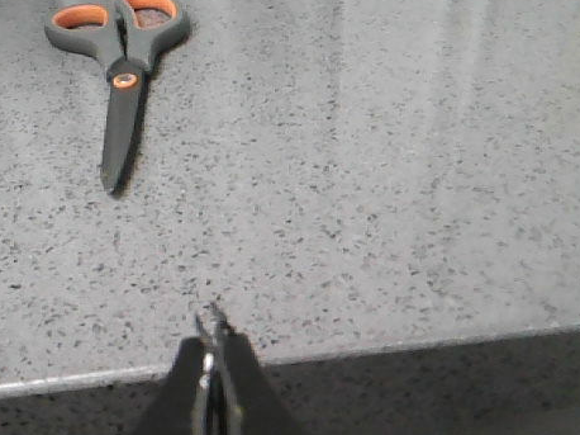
The fingertips would draw level with the scissors near (122, 71) after a forward move of 21 cm.
In the wrist camera image, pointing straight at the scissors near (122, 71) requires the gripper to move up.
The TCP must translate sideways to align with the scissors near (122, 71), by 4 cm left.
